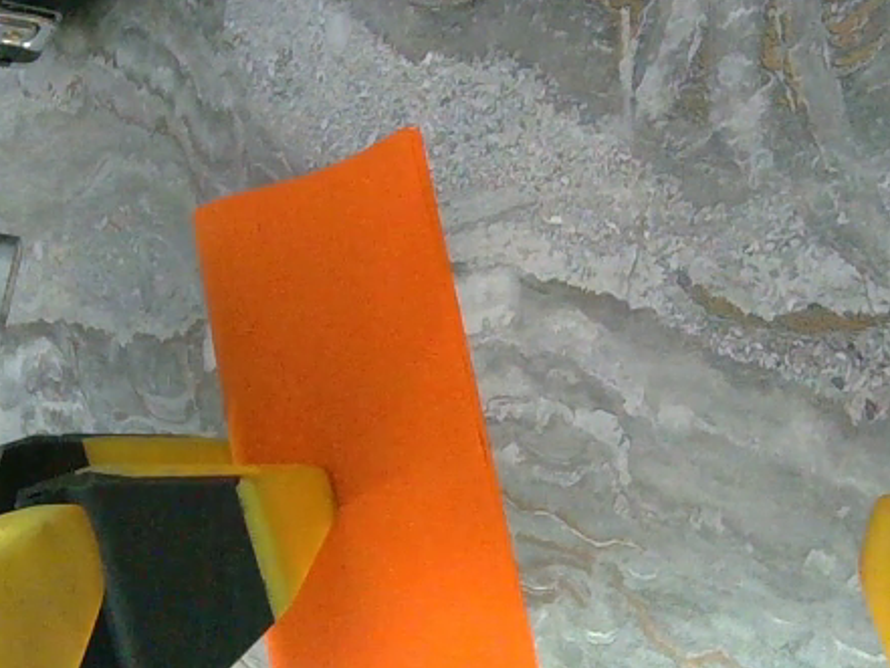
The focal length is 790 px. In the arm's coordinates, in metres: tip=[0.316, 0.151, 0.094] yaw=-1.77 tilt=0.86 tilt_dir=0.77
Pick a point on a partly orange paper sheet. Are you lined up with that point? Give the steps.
Partly orange paper sheet: pixel (342, 352)
Where the gripper would land, going straight down: (766, 422)
Error right in the image ≈ -0.126 m
Error up in the image ≈ 0.004 m
Image right, in the arm's axes = (cos(yaw), sin(yaw)) = (cos(-1.77), sin(-1.77)) = (-0.198, -0.980)
Image up, in the arm's axes = (-sin(yaw), cos(yaw)) = (0.980, -0.198)
Move = error right * image right + error up * image up = -0.126 * (-0.198, -0.980) + 0.004 * (0.980, -0.198) = (0.029, 0.123) m
Target = tip + move = (0.316, 0.151) + (0.029, 0.123) = (0.345, 0.274) m
Length of the move = sqrt(0.029^2 + 0.123^2) = 0.126 m
Lined up (within 0.02 m)? 0.126 >= 0.02, so no
